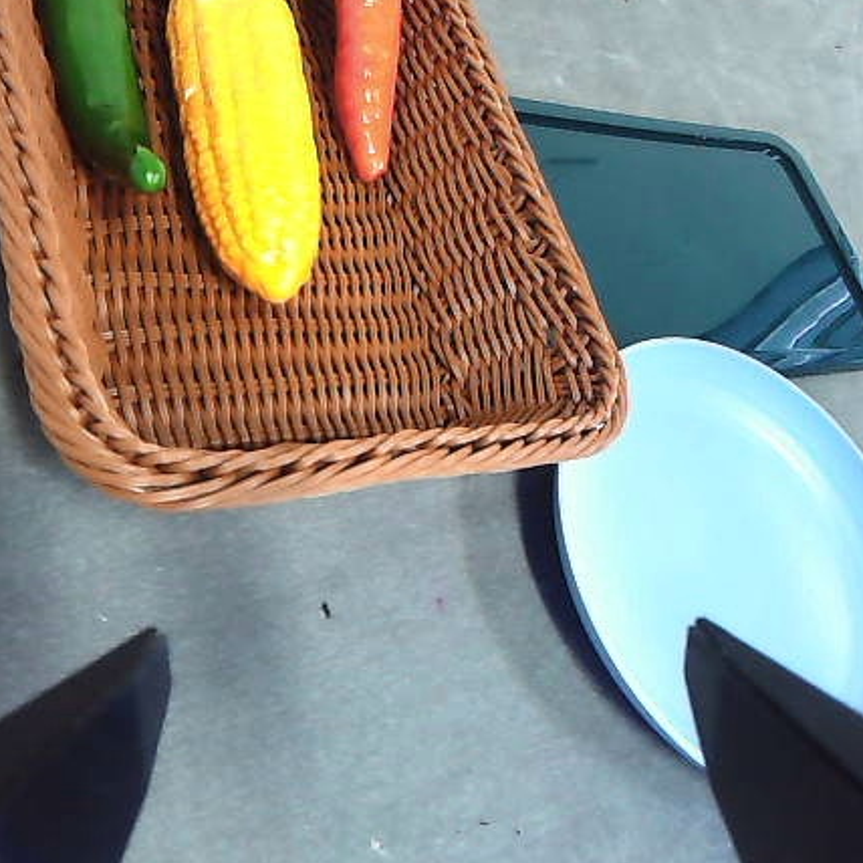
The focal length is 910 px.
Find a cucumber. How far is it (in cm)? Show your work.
Location: (95, 47)
Opposite edges: (57, 75), (133, 59)
Apparent span = √((133 − 57)² + (75 − 59)²) = 78 px
Real span ≈ 2.6 cm
Depth = focal length × real span ÷ apparent span = 910 × 2.6 ÷ 78 = 30.3 cm
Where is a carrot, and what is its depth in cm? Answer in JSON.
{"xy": [370, 55], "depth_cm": 37.3}
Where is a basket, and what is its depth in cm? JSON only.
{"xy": [277, 329], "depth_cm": 33.1}
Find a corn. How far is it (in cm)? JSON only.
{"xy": [249, 124], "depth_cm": 30.6}
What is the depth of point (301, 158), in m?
0.31
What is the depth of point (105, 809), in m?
0.10
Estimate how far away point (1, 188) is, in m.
0.25
